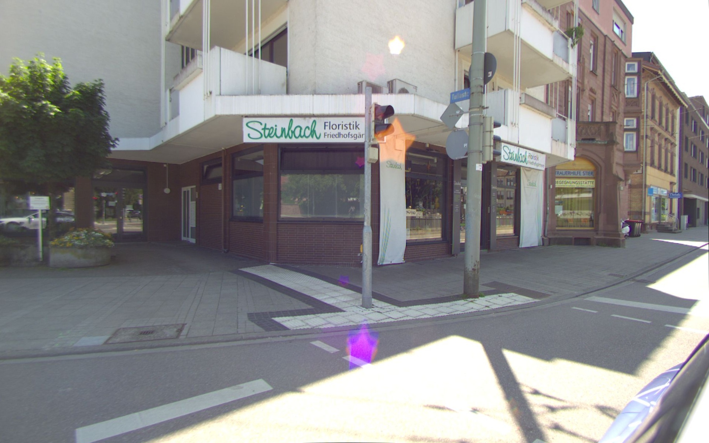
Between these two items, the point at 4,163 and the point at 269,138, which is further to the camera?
the point at 4,163

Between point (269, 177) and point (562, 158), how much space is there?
10.9m

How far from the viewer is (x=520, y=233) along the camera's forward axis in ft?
47.8

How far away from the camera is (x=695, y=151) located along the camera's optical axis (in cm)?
4459

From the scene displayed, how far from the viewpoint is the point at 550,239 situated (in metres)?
15.9

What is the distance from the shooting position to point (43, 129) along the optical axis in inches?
324

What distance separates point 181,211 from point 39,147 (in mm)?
7517

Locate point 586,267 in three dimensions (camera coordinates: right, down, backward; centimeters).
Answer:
(662, 134, -1026)

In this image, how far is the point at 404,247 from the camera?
984cm

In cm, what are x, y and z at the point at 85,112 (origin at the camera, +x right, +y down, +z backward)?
(-622, -237, -862)

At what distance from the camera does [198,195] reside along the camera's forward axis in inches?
539

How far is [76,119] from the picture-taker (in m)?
8.27

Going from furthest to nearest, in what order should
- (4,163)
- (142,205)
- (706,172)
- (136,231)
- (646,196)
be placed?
1. (706,172)
2. (646,196)
3. (136,231)
4. (142,205)
5. (4,163)

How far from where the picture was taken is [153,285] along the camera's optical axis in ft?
23.1

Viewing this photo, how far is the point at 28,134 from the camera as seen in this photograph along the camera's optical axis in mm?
8019

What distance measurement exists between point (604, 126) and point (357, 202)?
14.0 meters

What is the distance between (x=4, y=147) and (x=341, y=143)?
7215mm

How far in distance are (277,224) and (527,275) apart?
20.7 feet

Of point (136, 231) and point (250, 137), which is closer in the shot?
point (250, 137)

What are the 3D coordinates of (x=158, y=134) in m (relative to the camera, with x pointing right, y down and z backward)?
(-5.79, -2.42, -11.11)

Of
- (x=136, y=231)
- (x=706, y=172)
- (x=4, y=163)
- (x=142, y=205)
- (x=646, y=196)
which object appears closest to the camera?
(x=4, y=163)

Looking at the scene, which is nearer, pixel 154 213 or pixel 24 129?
pixel 24 129

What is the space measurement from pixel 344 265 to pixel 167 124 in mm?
6324
